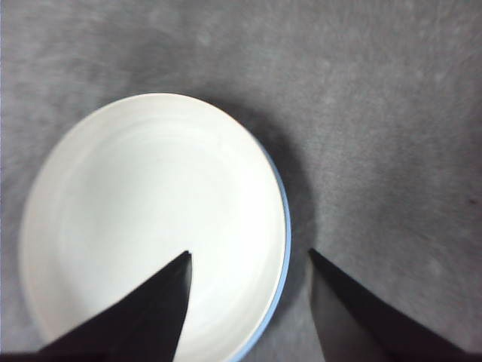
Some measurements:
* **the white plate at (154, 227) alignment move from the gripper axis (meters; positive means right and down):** -0.071, 0.056
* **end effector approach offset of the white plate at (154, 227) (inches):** 5.0
